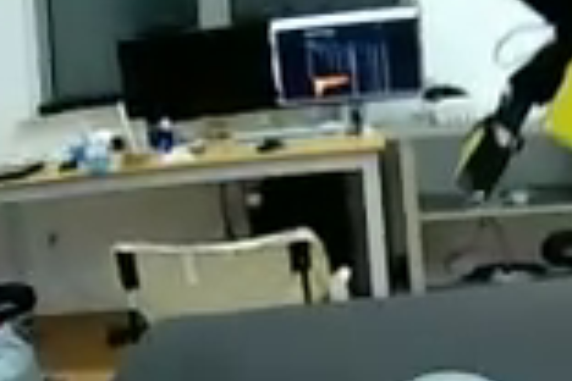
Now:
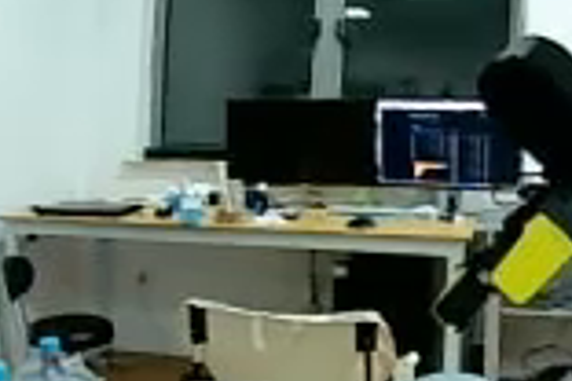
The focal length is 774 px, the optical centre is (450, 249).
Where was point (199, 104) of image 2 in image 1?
[88, 52]
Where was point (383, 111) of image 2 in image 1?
[277, 33]
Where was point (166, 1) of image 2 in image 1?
out of view
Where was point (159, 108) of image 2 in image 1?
[47, 61]
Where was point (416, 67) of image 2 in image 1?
out of view
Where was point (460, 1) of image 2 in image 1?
out of view
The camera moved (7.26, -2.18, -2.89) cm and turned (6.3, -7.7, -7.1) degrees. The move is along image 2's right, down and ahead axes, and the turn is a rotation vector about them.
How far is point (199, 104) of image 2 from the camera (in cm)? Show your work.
Match in image 1: (88, 52)
Lens distortion: too large to triangulate
Depth ~ 311.2 cm
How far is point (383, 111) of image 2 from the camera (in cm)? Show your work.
Match in image 1: (277, 33)
Lens distortion: too large to triangulate
Depth ~ 269.5 cm
